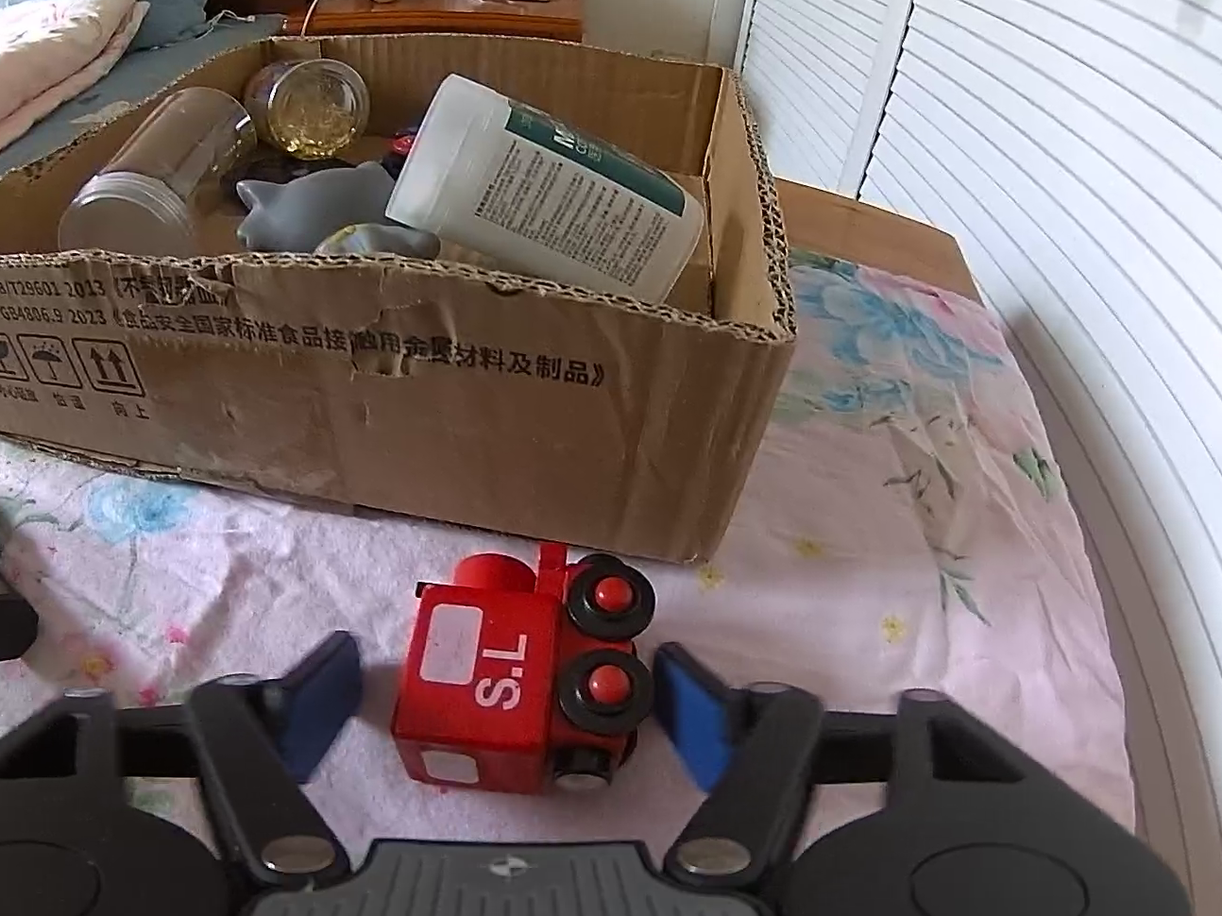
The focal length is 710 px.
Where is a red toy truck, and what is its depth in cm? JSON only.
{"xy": [523, 677], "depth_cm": 13.2}
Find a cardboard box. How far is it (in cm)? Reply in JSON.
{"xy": [449, 392], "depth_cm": 14.8}
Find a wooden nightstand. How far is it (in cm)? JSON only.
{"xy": [434, 8], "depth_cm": 89.0}
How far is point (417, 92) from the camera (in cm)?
32.2
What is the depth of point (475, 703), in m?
0.129
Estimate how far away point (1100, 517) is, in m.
0.297
